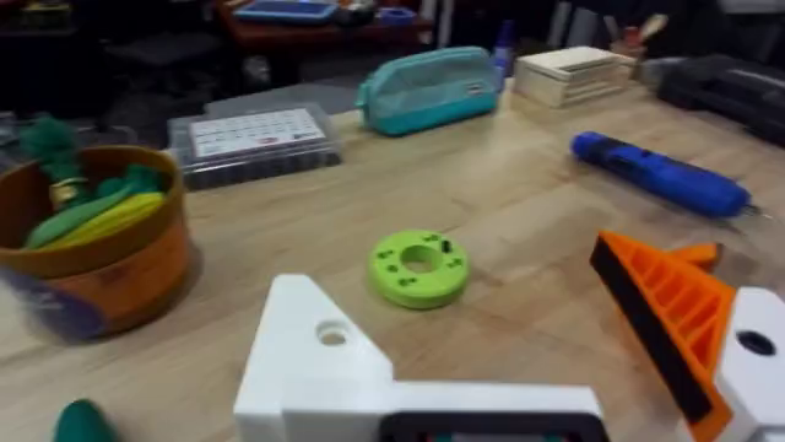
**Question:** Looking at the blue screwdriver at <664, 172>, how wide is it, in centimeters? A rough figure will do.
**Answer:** 5 cm or so.

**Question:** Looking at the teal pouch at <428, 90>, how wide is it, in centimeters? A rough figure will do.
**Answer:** 10 cm or so.

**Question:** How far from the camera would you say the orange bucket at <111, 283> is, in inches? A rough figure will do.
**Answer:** 12 in or so.

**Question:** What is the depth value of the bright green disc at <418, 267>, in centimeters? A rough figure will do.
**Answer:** The camera is 42 cm from the bright green disc at <418, 267>.

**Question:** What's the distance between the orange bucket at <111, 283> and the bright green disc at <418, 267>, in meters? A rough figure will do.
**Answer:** Estimated: 0.25 m.

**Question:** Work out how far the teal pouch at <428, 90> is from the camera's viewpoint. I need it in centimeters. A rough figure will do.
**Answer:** The camera is 65 cm from the teal pouch at <428, 90>.

